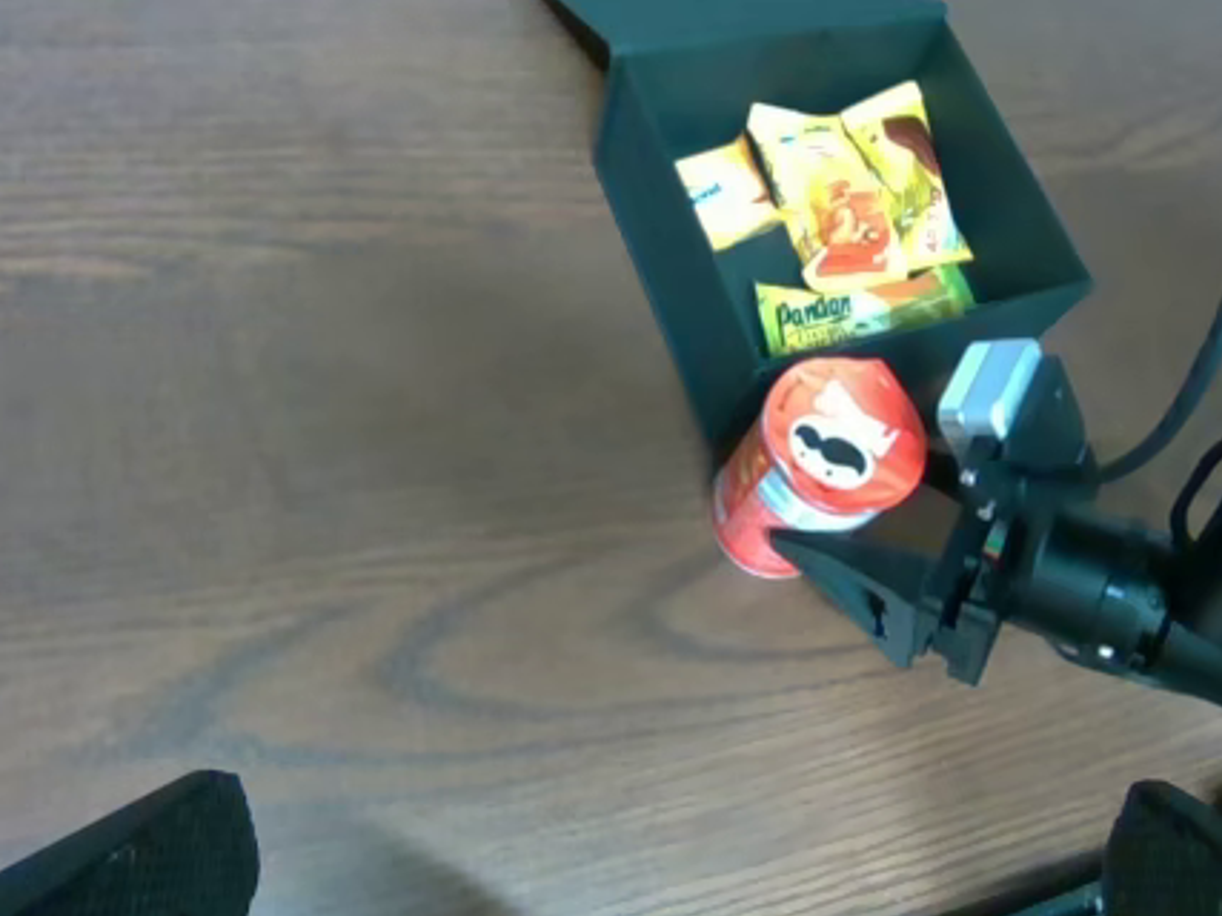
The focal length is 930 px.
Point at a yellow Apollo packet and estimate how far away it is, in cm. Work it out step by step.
Location: (885, 121)
Edges: (878, 95), (934, 264)
Span in the image = √((934 − 878)² + (264 − 95)²) = 178 px
True span ≈ 10.3 cm
Distance = focal length × true span / span in the image = 930 × 10.3 / 178 = 53.8 cm
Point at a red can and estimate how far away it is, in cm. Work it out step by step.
Location: (828, 456)
Edges: (768, 404), (854, 529)
Span in the image = √((854 − 768)² + (529 − 404)²) = 152 px
True span ≈ 6.2 cm
Distance = focal length × true span / span in the image = 930 × 6.2 / 152 = 37.9 cm
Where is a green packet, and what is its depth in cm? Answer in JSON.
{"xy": [811, 322], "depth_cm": 49.0}
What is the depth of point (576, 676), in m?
0.422
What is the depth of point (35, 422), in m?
0.408
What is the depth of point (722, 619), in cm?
44.6
